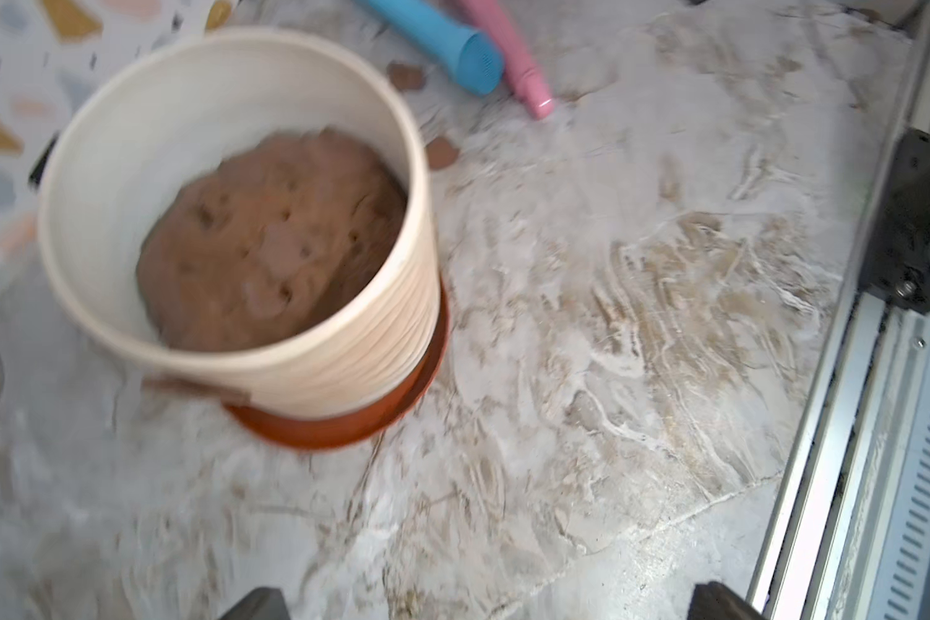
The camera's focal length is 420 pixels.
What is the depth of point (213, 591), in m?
0.332
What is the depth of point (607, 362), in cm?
38.9
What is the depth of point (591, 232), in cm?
42.2
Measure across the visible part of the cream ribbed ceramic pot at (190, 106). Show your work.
Real size ≈ 19.5 cm
Edge pixels: (195, 381), (311, 36)
Apparent size = √((311 - 195)² + (381 - 36)²) = 364 px
